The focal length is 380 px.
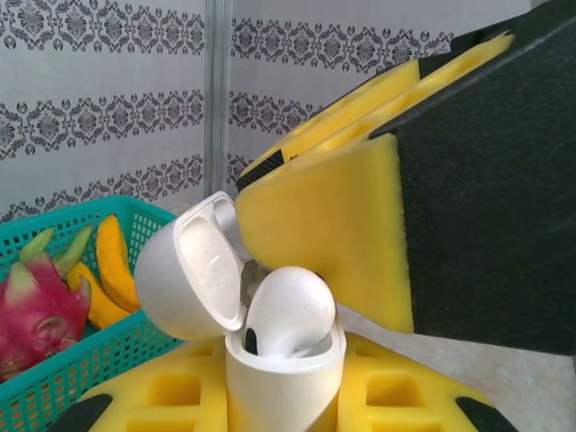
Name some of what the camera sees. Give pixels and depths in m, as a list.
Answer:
- white charging case (286,388): 0.058 m

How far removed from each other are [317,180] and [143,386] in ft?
0.151

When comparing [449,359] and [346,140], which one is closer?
[346,140]

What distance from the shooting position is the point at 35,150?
51.5 cm

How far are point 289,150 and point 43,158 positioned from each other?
551mm

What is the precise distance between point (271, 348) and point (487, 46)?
0.217 ft

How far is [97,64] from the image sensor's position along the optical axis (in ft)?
1.831

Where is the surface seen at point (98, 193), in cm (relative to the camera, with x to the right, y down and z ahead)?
(-31.5, -3.7, 62.0)

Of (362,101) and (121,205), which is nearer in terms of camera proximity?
(362,101)

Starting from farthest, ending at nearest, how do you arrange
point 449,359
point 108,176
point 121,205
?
point 108,176 → point 121,205 → point 449,359

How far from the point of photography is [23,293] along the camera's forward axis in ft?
1.121

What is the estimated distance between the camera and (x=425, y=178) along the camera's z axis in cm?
5.8

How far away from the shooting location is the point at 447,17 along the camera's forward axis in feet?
1.800

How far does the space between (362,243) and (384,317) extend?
0.014 metres

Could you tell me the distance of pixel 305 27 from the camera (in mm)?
656

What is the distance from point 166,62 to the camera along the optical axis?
66.8cm

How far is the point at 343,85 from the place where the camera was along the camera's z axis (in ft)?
2.155

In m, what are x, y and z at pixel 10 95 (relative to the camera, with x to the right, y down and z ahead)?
(-0.352, -0.153, 0.469)
